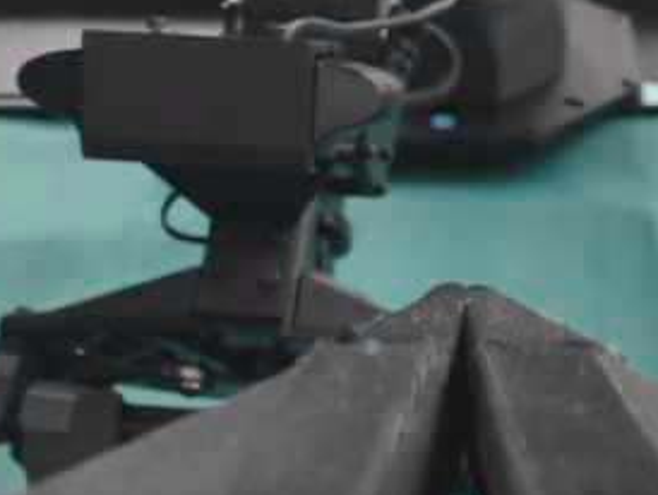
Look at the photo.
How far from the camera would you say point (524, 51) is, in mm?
around 649 millimetres
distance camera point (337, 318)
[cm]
around 38.2 centimetres
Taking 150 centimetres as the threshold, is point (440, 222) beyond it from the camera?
no
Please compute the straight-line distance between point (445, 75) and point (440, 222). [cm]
around 6.4 centimetres
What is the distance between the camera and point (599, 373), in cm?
around 8.8 centimetres
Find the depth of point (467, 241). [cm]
around 60.8 centimetres
